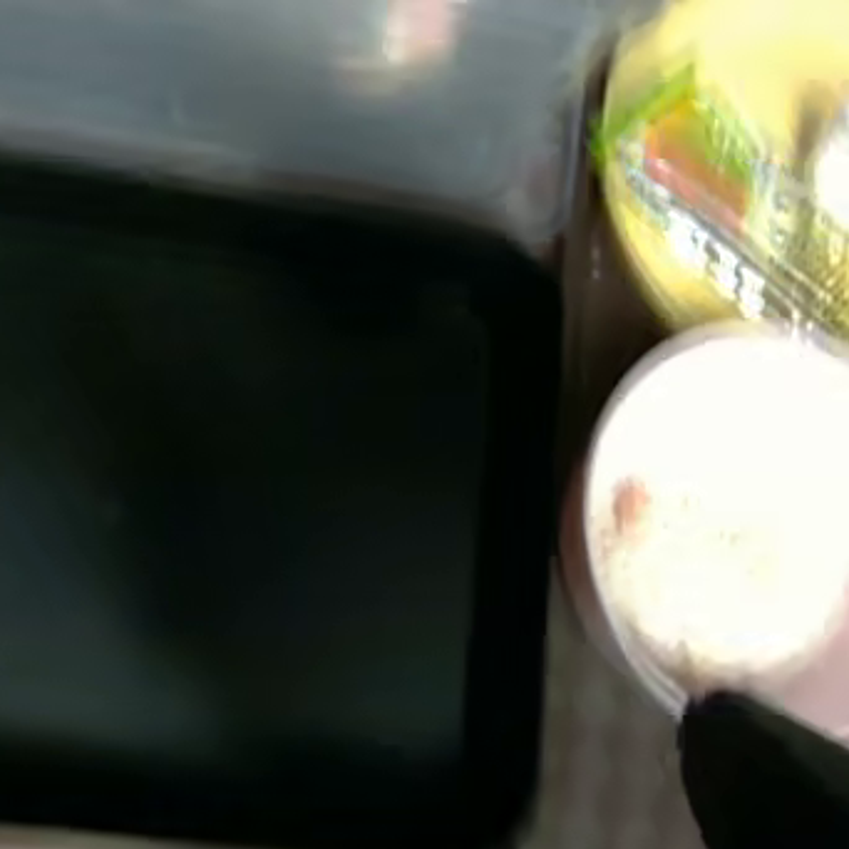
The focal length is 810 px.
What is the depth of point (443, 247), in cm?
25.5
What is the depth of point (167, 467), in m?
0.258
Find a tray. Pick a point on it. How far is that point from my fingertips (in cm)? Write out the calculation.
Where the fingertips would meet: pixel (306, 734), depth ≈ 9.5 cm
Tray: pixel (85, 470), depth ≈ 25.5 cm
Forward = object depth − fingertip depth = 25.5 − 9.5 = 16.0 cm
Right of the fingertips ≈ -7.1 cm
Down from the fingertips ≈ -2.7 cm
Total distance = √(forward² + right² + down²) = √(16.0² + (-7.1)² + (-2.7)²) = 17.7 cm
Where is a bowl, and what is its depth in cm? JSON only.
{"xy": [780, 537], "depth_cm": 27.4}
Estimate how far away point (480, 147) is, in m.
0.295
